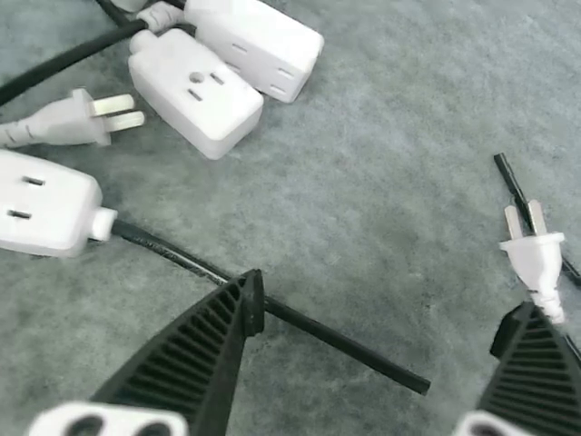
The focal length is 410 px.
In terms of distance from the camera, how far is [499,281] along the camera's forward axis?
0.19 m

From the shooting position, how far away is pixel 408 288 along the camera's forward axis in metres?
0.18

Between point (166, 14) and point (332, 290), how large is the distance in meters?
0.14

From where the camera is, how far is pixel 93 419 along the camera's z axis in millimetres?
70

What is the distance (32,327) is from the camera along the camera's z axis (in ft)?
0.46

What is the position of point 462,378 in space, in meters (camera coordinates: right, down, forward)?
(0.067, 0.065, 0.168)

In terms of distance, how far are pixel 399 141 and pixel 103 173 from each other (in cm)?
13.4

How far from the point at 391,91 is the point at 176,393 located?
17.7 cm

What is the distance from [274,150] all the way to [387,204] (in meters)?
0.06

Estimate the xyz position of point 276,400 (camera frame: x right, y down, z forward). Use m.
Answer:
(-0.008, 0.067, 0.151)

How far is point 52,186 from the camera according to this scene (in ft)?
0.46

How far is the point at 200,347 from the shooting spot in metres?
0.09

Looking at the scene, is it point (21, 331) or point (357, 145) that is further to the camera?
point (357, 145)

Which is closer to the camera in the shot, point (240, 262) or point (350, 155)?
point (240, 262)

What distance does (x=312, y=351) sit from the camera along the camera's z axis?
0.521 ft

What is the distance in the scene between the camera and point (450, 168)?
0.659ft

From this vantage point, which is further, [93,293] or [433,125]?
[433,125]
